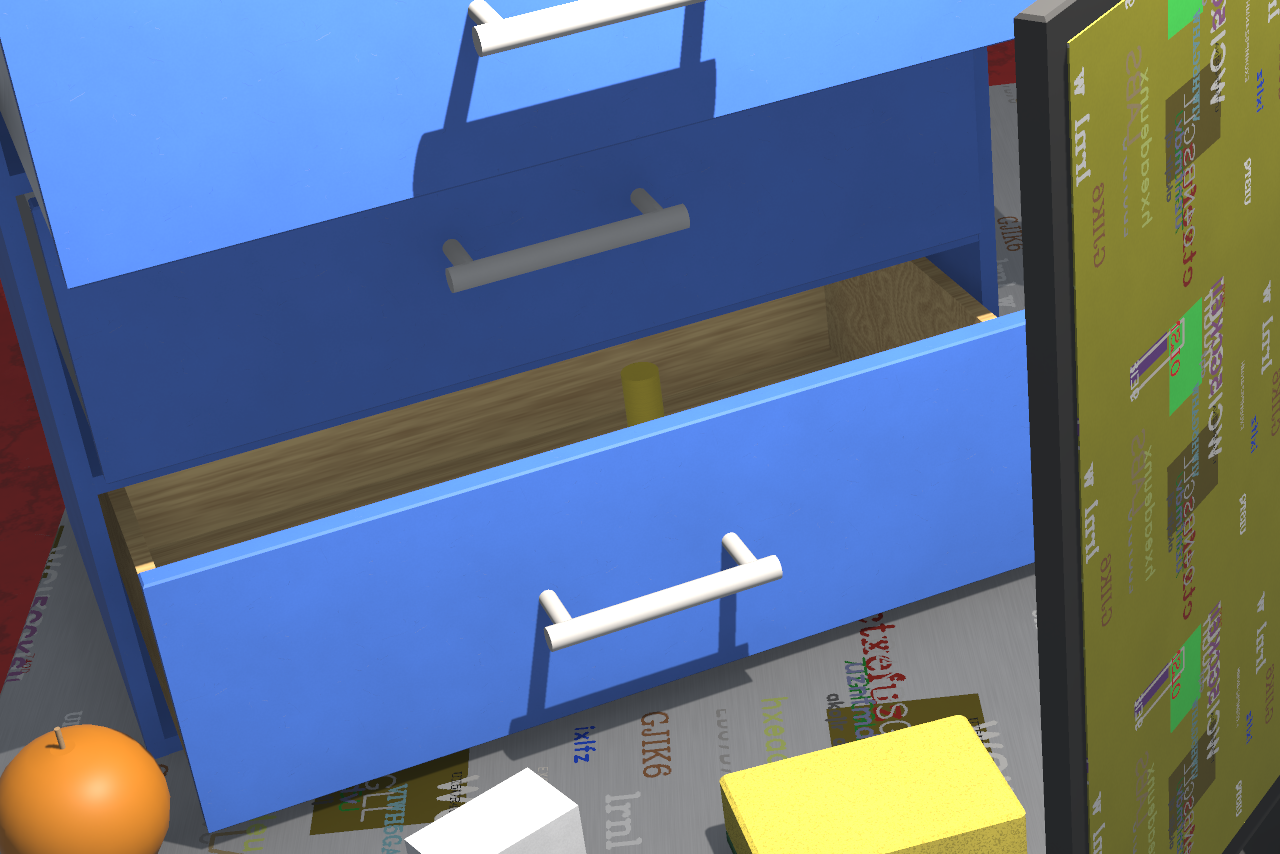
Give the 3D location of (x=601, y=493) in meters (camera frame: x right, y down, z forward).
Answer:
(-0.017, 0.029, 1.028)

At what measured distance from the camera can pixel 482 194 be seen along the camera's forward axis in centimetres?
101.9

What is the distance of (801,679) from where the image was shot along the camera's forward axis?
1095 millimetres

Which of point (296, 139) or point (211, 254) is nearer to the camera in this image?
point (296, 139)

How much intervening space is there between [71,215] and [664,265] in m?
0.309

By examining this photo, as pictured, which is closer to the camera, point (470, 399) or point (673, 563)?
point (673, 563)

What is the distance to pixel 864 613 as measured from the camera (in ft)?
3.645

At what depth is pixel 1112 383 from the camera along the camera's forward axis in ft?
1.916

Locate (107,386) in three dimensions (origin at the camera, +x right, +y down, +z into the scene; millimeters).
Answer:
(-222, -17, 996)

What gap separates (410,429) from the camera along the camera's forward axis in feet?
4.133

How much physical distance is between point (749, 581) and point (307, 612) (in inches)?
7.47

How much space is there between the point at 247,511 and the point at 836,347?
0.335 m

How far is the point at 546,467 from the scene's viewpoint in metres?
1.012

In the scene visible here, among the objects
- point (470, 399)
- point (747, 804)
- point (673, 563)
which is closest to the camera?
point (747, 804)

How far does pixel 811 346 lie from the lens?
132.9cm

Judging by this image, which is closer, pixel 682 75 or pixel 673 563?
pixel 682 75

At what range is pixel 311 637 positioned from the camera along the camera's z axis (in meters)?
1.007

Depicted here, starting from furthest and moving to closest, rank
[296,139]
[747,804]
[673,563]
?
1. [673,563]
2. [747,804]
3. [296,139]

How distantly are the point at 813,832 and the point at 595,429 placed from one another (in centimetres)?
38.4

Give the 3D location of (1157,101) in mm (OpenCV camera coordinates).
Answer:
(123, -77, 568)

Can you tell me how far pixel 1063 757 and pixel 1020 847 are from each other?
13.73 inches

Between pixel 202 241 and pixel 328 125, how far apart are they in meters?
0.062

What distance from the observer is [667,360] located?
129.9 centimetres
